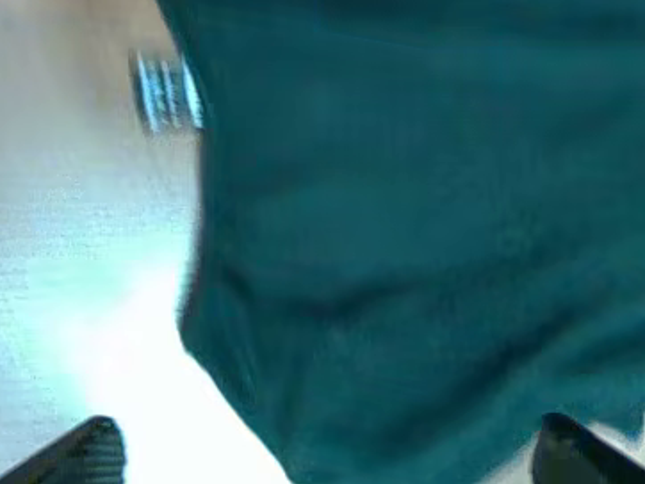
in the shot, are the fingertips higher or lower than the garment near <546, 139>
lower
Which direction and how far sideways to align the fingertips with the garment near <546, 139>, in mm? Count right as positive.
95
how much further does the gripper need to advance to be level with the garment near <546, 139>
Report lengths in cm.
16.4
